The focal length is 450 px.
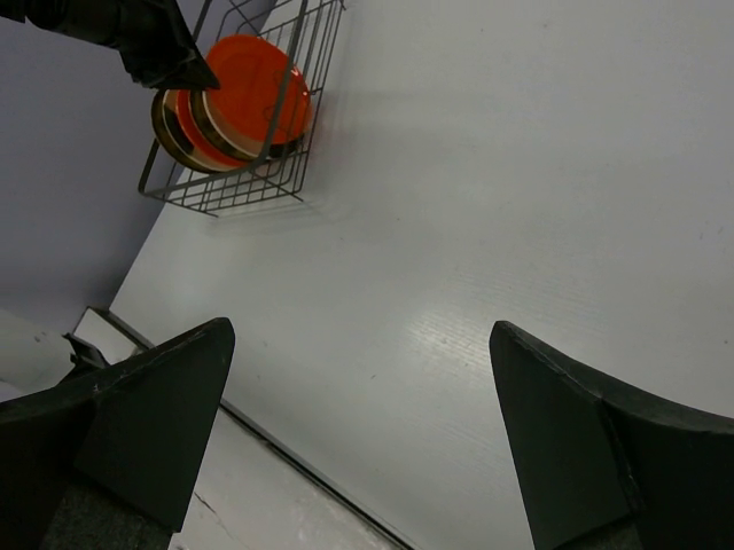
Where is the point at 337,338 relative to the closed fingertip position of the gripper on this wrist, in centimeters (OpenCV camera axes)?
(-3.8, 5.5, 35.0)

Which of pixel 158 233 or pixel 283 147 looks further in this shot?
pixel 158 233

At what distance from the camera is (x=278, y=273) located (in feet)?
1.922

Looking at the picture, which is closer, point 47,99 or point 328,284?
point 328,284

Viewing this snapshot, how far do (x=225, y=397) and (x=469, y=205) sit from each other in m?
0.374

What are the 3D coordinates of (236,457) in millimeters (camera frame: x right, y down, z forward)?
(-159, 211, 506)

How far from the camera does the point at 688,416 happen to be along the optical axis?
72mm

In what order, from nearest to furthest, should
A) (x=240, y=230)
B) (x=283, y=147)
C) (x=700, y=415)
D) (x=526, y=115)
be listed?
(x=700, y=415) → (x=526, y=115) → (x=283, y=147) → (x=240, y=230)

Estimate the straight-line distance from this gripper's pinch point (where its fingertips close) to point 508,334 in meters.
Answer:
0.048

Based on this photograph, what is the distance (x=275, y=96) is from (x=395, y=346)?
0.385 metres

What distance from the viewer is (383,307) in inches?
18.97

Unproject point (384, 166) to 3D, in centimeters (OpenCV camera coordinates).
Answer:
(0.9, -12.9, 55.3)

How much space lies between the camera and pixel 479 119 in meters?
0.502

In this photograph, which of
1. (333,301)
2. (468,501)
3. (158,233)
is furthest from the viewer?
(158,233)

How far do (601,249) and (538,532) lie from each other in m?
0.329

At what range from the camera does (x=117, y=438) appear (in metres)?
0.085

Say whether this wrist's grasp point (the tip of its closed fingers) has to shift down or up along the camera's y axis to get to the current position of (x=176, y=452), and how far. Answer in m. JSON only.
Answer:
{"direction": "down", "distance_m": 0.025}

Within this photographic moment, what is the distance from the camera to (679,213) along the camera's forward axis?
362 mm

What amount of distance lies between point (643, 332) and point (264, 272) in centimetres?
44.1

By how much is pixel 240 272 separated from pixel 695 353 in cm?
52.4

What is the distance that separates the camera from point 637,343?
34.7 cm

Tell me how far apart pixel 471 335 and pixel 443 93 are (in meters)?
0.303

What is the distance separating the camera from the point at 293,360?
1.711 ft

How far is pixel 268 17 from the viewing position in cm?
85.8

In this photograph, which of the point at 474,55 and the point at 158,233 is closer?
the point at 474,55

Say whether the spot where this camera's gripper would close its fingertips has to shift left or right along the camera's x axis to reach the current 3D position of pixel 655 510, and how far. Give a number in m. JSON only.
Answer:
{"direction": "right", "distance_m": 0.045}

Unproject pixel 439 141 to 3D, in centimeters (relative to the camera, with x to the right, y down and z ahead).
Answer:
(7.2, -15.1, 52.0)
